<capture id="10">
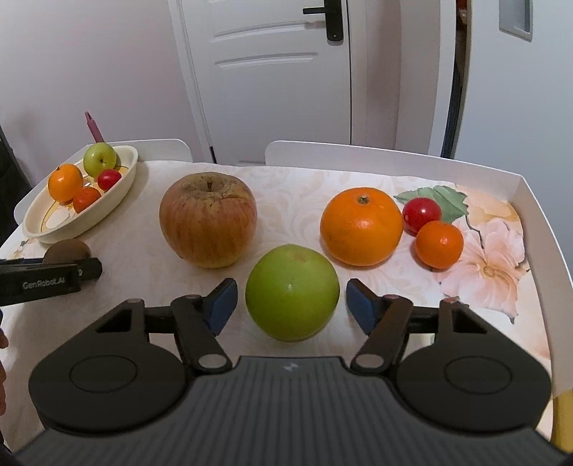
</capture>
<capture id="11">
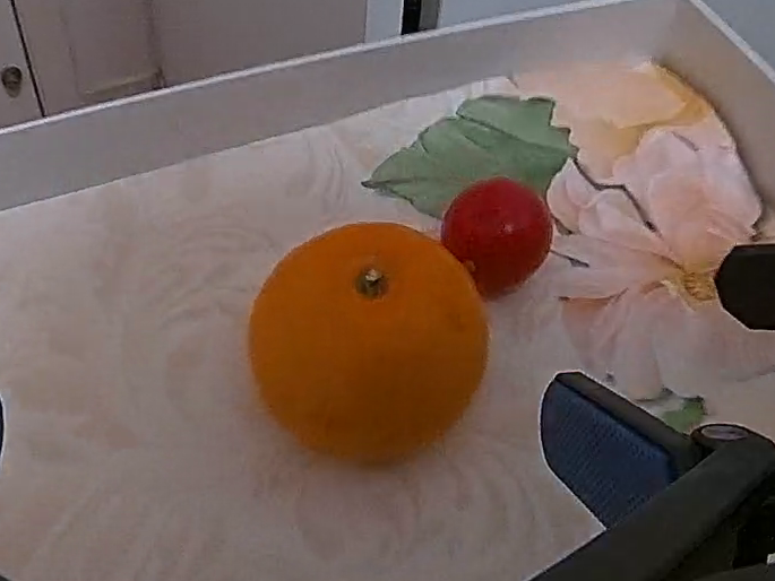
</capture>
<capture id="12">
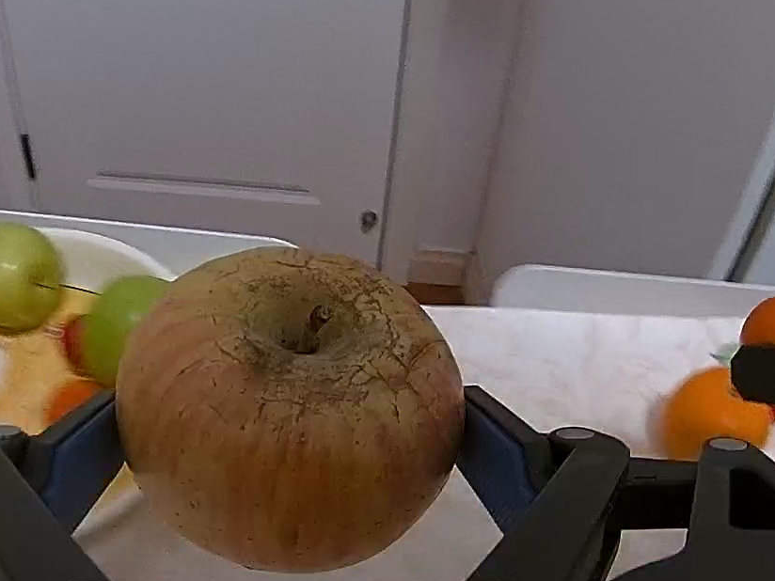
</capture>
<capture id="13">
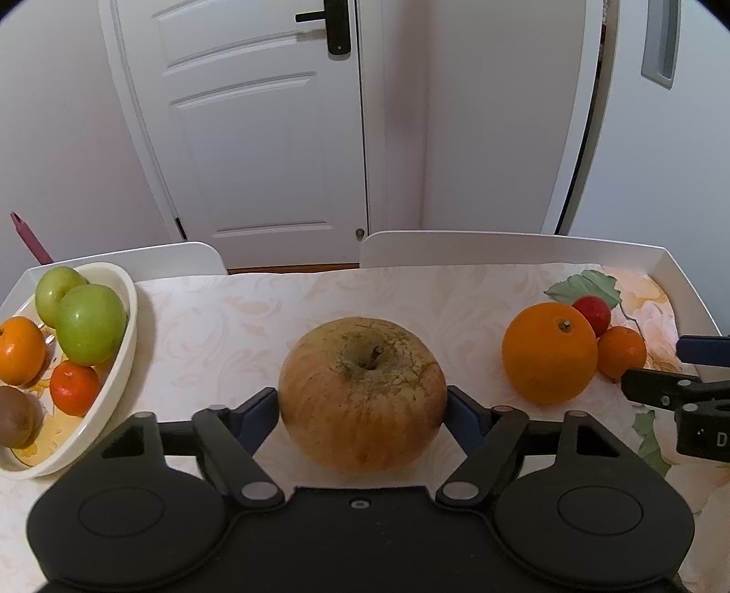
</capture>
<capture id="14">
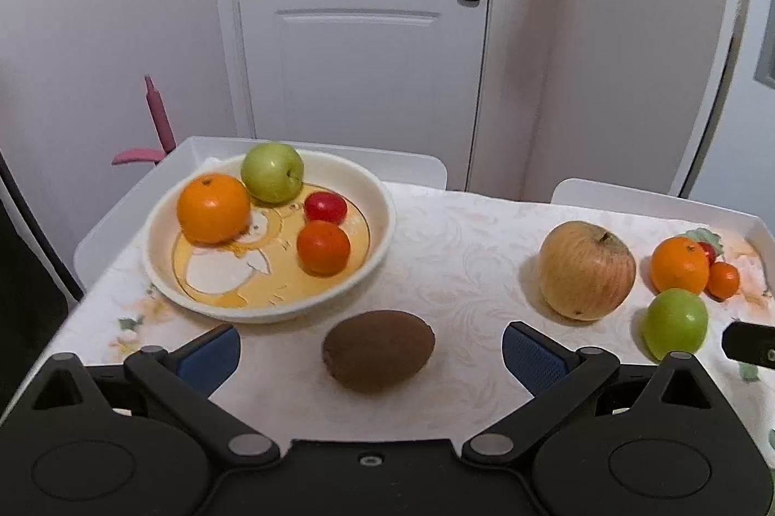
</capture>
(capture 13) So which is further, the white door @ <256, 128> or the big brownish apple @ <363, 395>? That's the white door.
